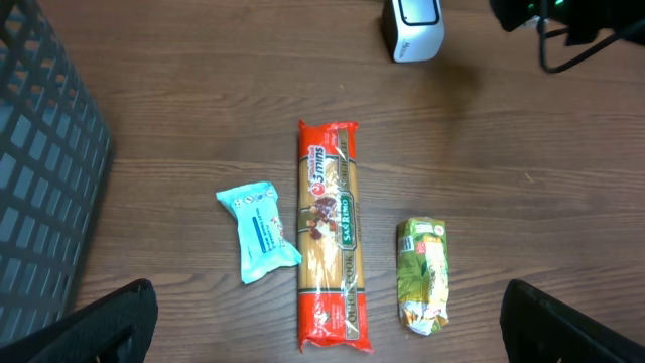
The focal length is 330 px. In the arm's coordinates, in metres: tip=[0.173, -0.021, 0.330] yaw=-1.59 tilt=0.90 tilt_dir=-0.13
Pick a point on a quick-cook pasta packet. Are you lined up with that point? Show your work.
Quick-cook pasta packet: pixel (333, 309)
Spot straight below the gripper: (282, 324)
Error right in the picture ~ 0.057 m
Error up in the picture ~ 0.017 m
Picture right, in the arm's axes = (cos(yaw), sin(yaw)) = (cos(-1.59), sin(-1.59)) = (-0.019, -1.000)
Picture up, in the arm's axes = (-sin(yaw), cos(yaw)) = (1.000, -0.019)
Move = error right * picture right + error up * picture up = 0.057 * (-0.019, -1.000) + 0.017 * (1.000, -0.019) = (0.016, -0.057) m
Target = tip + move = (0.173, -0.021) + (0.016, -0.057) = (0.189, -0.078) m
Distance to move = sqrt(0.016**2 + (-0.057)**2) = 0.059 m
Lined up (within 0.02 m)? 0.059 >= 0.02, so no
